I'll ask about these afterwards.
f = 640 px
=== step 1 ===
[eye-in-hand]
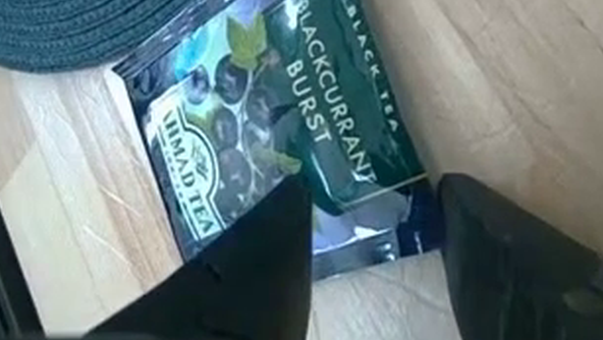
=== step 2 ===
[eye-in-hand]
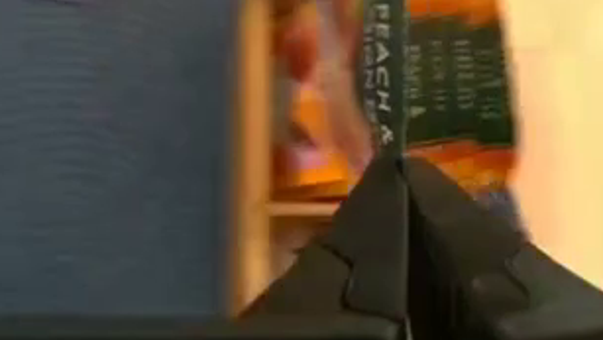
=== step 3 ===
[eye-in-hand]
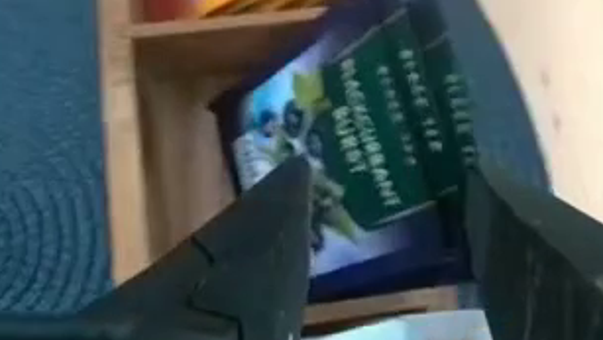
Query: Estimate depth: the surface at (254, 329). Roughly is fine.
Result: 72 millimetres
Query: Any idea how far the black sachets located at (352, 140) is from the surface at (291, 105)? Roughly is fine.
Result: 22 millimetres
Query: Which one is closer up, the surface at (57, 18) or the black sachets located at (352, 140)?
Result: the black sachets located at (352, 140)
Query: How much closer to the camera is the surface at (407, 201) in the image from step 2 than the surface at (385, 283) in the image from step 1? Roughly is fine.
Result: 26 millimetres
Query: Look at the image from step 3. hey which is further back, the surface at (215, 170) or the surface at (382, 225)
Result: the surface at (215, 170)
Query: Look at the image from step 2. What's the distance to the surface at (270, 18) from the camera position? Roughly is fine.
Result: 212 millimetres
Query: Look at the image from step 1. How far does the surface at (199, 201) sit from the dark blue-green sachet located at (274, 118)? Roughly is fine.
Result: 25 millimetres
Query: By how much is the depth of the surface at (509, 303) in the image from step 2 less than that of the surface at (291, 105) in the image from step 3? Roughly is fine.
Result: 103 millimetres
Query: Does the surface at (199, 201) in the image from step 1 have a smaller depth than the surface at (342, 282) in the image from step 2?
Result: nope
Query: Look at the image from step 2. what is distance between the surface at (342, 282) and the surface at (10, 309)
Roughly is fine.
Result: 188 millimetres
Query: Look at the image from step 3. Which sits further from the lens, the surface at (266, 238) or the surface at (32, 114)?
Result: the surface at (32, 114)
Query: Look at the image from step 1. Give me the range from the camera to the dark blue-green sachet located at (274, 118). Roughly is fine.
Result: 113 millimetres
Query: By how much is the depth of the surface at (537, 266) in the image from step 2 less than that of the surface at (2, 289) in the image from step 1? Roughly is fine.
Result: 137 millimetres
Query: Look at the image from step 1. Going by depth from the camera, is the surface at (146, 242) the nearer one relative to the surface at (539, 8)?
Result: nope
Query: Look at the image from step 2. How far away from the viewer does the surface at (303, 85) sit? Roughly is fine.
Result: 210 millimetres
